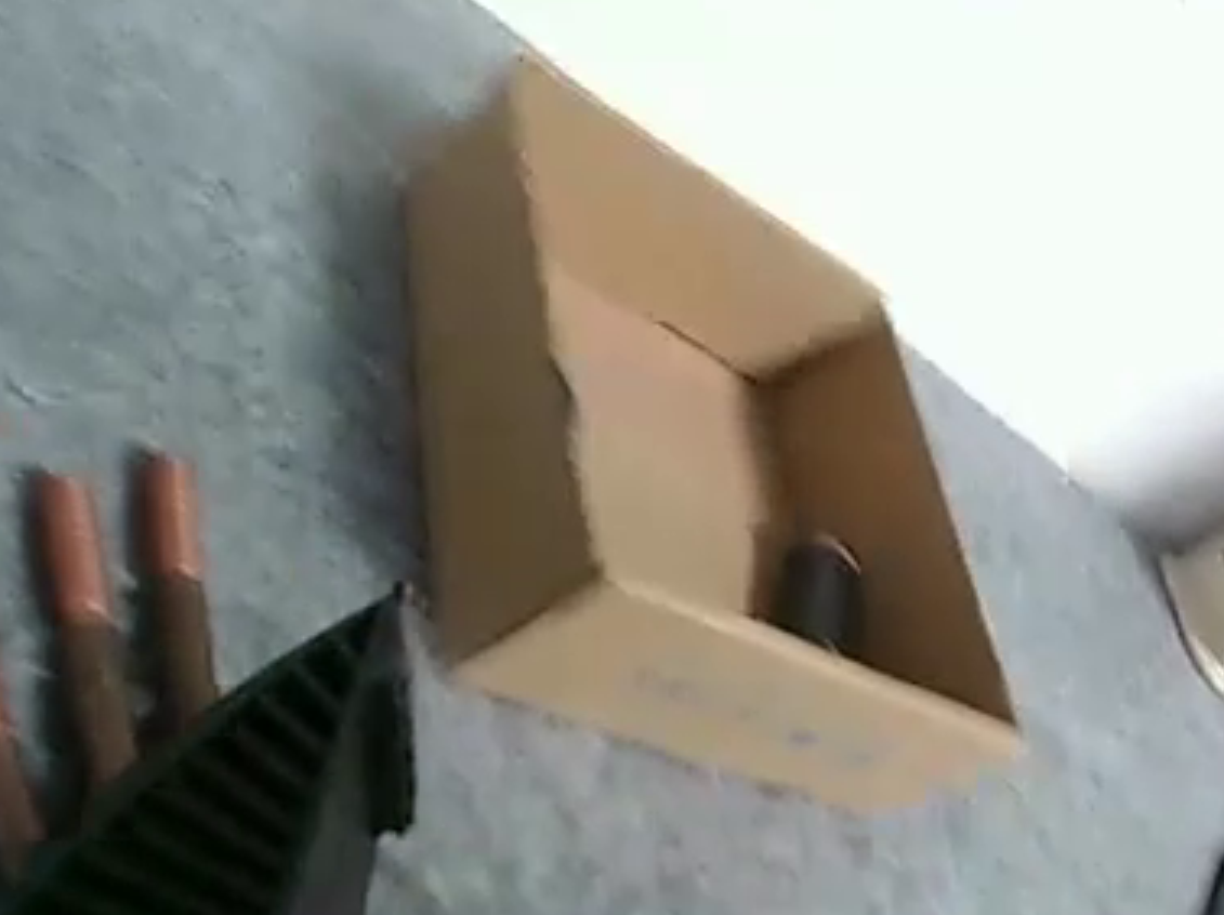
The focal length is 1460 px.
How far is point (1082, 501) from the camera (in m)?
0.645
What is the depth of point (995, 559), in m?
0.539
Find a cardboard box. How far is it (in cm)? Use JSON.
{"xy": [667, 394], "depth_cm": 42.7}
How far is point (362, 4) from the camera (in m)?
0.424
